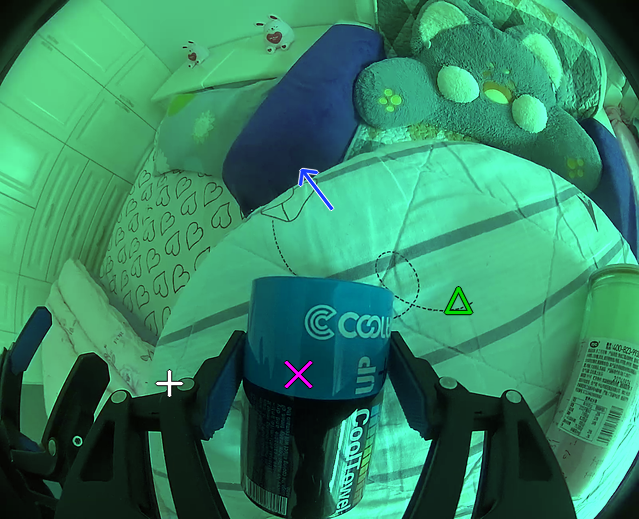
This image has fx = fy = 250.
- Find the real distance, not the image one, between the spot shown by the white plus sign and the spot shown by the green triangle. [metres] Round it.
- approximately 0.22 meters
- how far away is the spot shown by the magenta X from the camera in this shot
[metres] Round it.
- approximately 0.08 meters
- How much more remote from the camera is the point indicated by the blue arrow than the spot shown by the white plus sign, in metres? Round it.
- approximately 0.23 meters
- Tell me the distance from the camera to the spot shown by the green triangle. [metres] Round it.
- approximately 0.12 meters
